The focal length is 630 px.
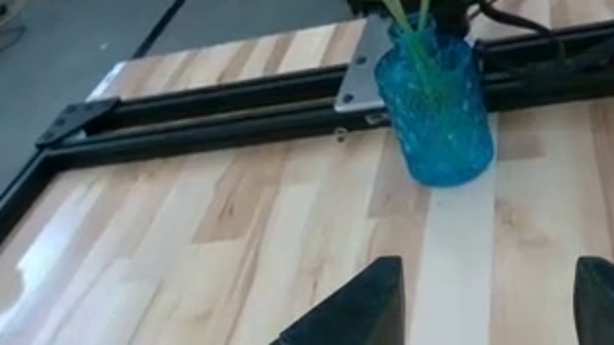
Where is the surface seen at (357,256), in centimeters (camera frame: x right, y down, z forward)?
(3.3, 5.3, 40.4)

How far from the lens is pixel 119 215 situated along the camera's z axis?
539mm

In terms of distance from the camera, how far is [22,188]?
601mm

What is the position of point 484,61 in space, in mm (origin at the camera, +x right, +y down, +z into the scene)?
(142, -89, 490)

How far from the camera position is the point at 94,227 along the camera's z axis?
21.21 inches

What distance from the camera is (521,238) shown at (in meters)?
0.363

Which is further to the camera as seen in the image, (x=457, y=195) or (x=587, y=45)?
(x=587, y=45)

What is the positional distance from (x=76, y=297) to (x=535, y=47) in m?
0.385

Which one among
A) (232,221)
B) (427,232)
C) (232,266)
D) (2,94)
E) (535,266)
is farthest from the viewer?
(2,94)

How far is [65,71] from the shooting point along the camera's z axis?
10.577ft

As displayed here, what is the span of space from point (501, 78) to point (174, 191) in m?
0.274

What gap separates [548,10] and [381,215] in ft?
0.903

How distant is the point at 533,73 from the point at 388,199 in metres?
0.145

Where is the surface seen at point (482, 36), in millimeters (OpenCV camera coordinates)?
(153, -120, 536)

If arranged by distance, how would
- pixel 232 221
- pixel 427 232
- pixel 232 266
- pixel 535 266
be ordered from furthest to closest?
1. pixel 232 221
2. pixel 232 266
3. pixel 427 232
4. pixel 535 266

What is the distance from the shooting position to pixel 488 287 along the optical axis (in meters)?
0.346

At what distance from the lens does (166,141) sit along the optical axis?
57.6 cm

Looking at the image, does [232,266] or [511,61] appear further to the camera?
[511,61]

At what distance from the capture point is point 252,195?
1.616 ft

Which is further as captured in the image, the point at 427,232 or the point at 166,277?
the point at 166,277

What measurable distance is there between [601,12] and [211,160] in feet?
1.177

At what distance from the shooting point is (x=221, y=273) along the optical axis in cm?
44.0

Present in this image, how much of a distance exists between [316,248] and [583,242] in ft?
0.563
